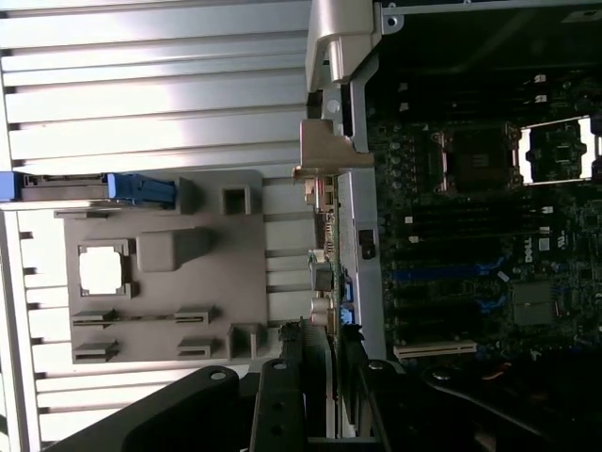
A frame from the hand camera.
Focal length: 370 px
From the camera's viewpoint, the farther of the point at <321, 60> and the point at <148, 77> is the point at <148, 77>.
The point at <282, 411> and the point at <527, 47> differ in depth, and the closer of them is the point at <282, 411>.
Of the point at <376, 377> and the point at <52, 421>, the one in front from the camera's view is the point at <376, 377>.
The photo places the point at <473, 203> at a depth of 39 cm.
